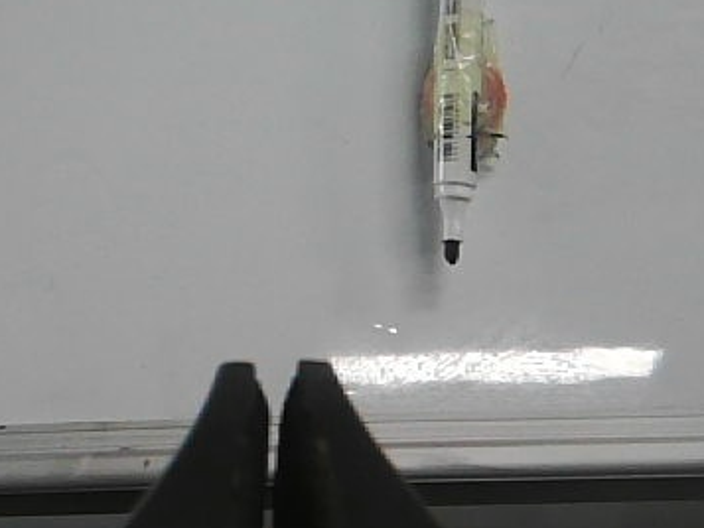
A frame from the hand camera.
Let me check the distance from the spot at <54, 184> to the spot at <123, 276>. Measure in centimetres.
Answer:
4.2 centimeters
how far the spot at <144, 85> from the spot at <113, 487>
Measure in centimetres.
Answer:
13.9 centimeters
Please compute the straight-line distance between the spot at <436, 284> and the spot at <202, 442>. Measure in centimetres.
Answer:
25.1 centimeters
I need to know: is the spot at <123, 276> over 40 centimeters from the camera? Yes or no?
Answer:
No
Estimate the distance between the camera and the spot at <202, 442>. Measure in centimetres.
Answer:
9.4 centimeters
